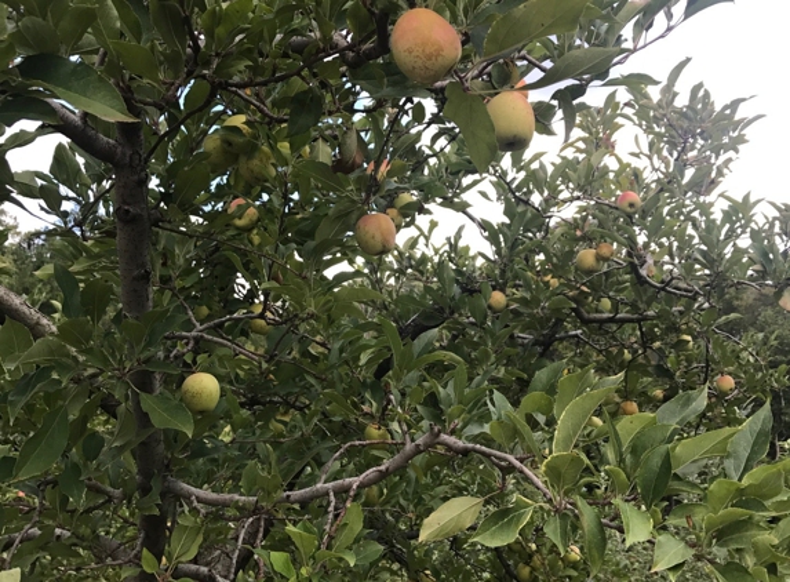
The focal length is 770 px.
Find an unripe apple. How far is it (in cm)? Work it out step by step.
Pixel: (425, 46)
Edge pixels: (408, 11), (440, 79)
Apparent size = √((440 - 408)² + (79 - 11)²) = 75 px
True size ≈ 7.0 cm
Depth = focal length × true size / apparent size = 770 × 7.0 / 75 = 71.9 cm
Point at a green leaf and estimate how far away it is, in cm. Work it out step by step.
Pixel: (76, 86)
Edge pixels: (24, 59), (135, 120)
Apparent size = √((135 - 24)² + (120 - 59)²) = 127 px
True size ≈ 10.2 cm
Depth = focal length × true size / apparent size = 770 × 10.2 / 127 = 61.8 cm
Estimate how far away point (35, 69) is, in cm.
61.5
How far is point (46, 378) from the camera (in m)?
0.938
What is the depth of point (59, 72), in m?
0.613
